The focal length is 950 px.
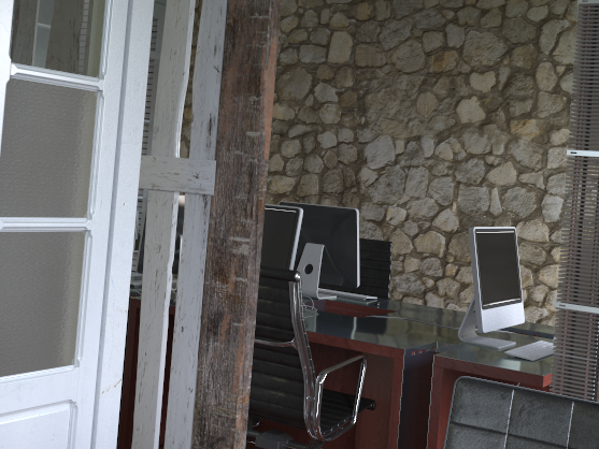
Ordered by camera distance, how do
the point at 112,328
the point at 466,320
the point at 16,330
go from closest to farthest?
1. the point at 16,330
2. the point at 112,328
3. the point at 466,320

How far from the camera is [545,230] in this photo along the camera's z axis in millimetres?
5559

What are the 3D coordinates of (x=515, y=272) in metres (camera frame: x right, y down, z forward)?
(0.93, 0.20, 4.18)

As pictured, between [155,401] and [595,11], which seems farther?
[155,401]

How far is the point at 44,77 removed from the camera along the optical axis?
106 inches

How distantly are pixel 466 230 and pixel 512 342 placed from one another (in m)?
1.81

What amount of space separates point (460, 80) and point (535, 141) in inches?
23.8

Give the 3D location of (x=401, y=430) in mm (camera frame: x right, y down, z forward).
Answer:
(392, 790, 3759)

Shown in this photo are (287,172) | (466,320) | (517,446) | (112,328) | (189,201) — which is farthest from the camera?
(287,172)

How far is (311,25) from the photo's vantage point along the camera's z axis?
6416 millimetres

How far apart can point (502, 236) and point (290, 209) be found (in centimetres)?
98

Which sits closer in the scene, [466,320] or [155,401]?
[155,401]

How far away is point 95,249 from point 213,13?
0.93m

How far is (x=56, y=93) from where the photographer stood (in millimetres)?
2755

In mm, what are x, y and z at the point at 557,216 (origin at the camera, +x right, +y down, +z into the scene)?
(1481, -50, 5528)

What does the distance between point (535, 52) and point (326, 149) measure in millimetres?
1524

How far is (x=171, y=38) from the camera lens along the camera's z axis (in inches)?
132

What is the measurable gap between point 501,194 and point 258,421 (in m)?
2.41

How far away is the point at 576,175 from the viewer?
248 centimetres

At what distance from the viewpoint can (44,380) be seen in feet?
9.25

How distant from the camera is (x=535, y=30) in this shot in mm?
5588

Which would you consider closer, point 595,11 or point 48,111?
point 595,11

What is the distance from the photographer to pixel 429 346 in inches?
154
